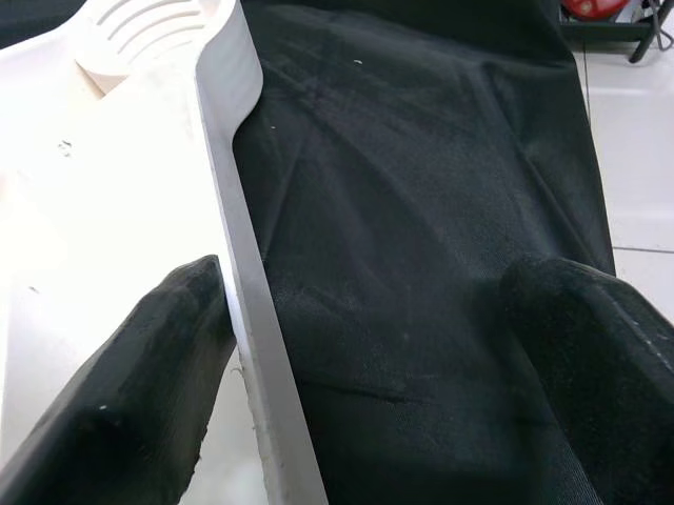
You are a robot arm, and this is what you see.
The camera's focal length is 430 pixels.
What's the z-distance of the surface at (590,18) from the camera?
Around 0.904 m
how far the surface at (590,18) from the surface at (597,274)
Around 1.069 m
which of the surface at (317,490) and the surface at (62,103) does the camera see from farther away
The surface at (62,103)
